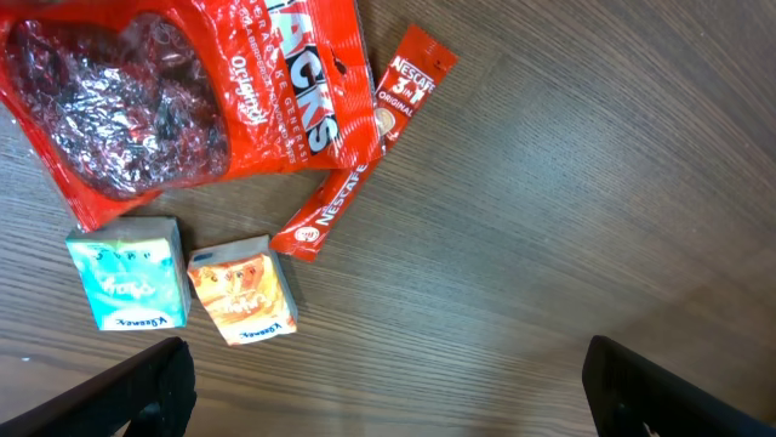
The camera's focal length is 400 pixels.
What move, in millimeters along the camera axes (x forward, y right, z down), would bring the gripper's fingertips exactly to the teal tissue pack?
121, -144, -13

